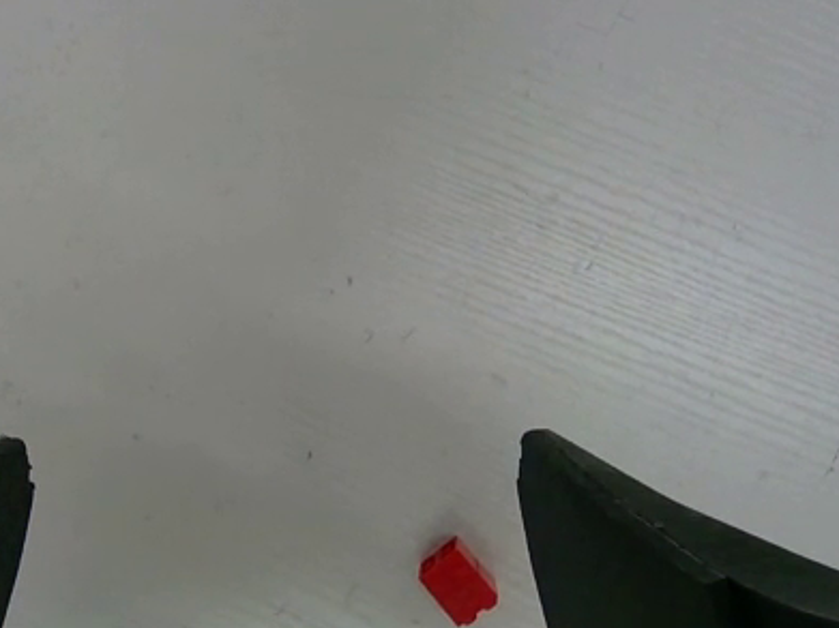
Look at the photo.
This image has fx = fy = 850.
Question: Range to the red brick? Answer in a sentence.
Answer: That's 10.3 in.

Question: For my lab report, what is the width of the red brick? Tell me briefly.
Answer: Looks like 0.9 in.

